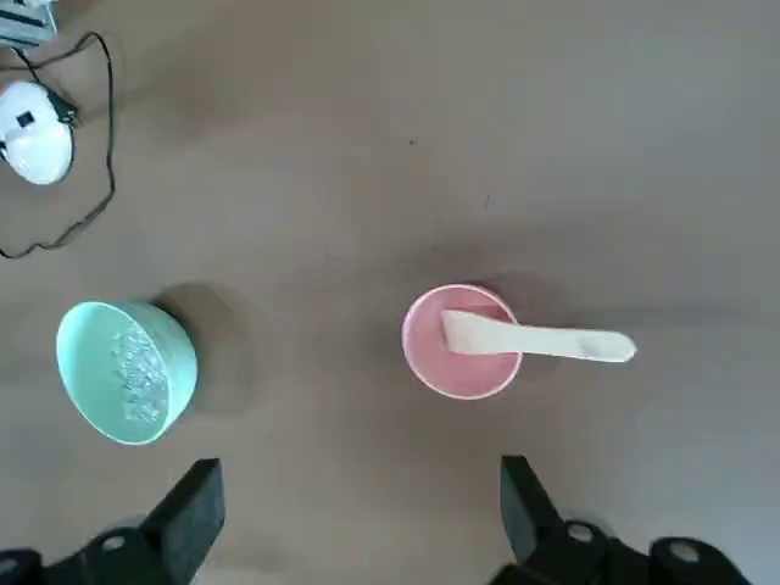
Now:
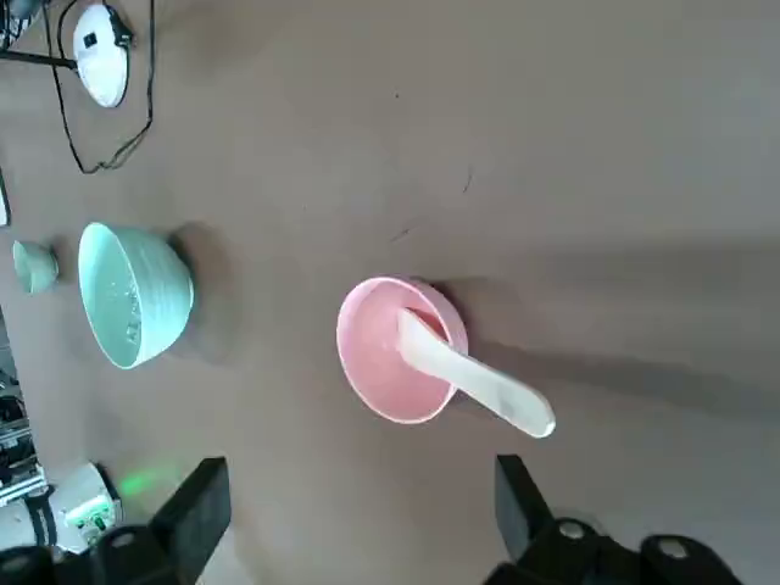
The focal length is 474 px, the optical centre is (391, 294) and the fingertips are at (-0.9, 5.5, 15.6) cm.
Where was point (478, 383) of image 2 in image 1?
[555, 342]
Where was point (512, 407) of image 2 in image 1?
[594, 349]
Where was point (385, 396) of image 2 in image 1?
[453, 383]
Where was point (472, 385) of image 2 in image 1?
[548, 346]
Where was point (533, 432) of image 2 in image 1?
[617, 359]
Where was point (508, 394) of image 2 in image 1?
[589, 341]
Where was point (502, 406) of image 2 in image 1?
[584, 351]
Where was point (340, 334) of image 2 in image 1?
[407, 341]
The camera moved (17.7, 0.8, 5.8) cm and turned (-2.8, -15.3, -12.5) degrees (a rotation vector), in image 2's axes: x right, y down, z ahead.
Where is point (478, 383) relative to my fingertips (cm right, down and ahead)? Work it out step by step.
Match in image 1: (555, 342)
Lens distortion: small
With the camera's turn undone = (555, 342) rotated by (2.8, 15.3, 12.5) degrees = (698, 378)
Disparity in x = 698 - 478 = 220 px
Pixels from centre = 698 - 391 = 307 px
Depth = (focal length * move right - pixels from centre * move ahead) / disparity = (474 * 17.7 - 307 * 5.8) / 220 = (8389.8 - 1780.6) / 220 = 6609.2 / 220 = 30.0 cm
Right of the camera = (x - centre x) * depth / focal length = (478 - 391) * 30.0 / 474 = 5.5 cm
Down from the camera = (y - centre y) * depth / focal length = (383 - 294) * 30.0 / 474 = 5.6 cm
Offset = (right, down, depth) - fingertips = (5.5, 5.6, 30.0) - (-0.9, 5.5, 15.6) = (6.4, 0.1, 14.4) cm
Between the fingers? no
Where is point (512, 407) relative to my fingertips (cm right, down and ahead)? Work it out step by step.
Match in image 1: (594, 349)
Lens distortion: small
With the camera's turn undone = (594, 349) rotated by (2.8, 15.3, 12.5) degrees = (746, 398)
Disparity in x = 746 - 512 = 234 px
Pixels from centre = 746 - 391 = 355 px
Depth = (focal length * move right - pixels from centre * move ahead) / disparity = (474 * 17.7 - 355 * 5.8) / 234 = (8389.8 - 2059) / 234 = 6330.8 / 234 = 27.1 cm
Right of the camera = (x - centre x) * depth / focal length = (512 - 391) * 27.1 / 474 = 6.9 cm
Down from the camera = (y - centre y) * depth / focal length = (407 - 294) * 27.1 / 474 = 6.5 cm
Offset = (right, down, depth) - fingertips = (6.9, 6.5, 27.1) - (-0.9, 5.5, 15.6) = (7.8, 1.0, 11.5) cm
Between the fingers? no
